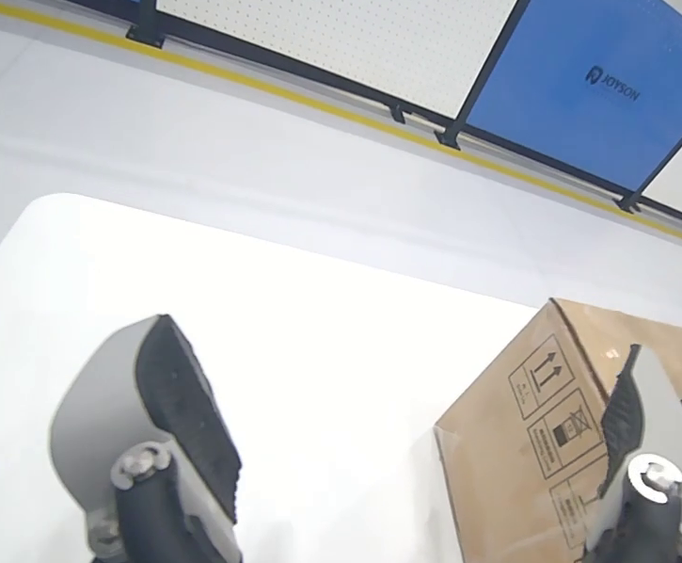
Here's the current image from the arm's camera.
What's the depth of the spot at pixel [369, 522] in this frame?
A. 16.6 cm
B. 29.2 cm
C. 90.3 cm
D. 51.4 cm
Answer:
B.
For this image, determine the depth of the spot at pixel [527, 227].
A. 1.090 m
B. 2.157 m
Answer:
B.
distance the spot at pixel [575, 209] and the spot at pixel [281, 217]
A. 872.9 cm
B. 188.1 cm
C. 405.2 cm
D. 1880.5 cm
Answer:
B.
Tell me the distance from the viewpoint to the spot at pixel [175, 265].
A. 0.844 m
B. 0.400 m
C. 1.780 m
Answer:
B.
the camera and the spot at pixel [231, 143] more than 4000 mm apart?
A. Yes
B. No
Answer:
B.
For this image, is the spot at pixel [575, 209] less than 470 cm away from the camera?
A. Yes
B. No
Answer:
A.
